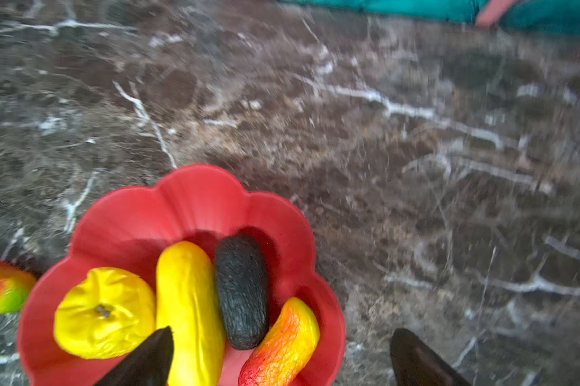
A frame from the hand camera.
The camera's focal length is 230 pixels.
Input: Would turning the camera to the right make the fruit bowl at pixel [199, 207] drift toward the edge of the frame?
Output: Yes.
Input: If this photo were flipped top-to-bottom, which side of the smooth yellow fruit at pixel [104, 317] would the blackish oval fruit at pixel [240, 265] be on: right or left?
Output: Right.
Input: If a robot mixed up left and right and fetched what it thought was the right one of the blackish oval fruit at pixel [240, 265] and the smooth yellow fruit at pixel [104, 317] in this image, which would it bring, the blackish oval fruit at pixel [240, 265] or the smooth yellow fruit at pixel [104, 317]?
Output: The smooth yellow fruit.
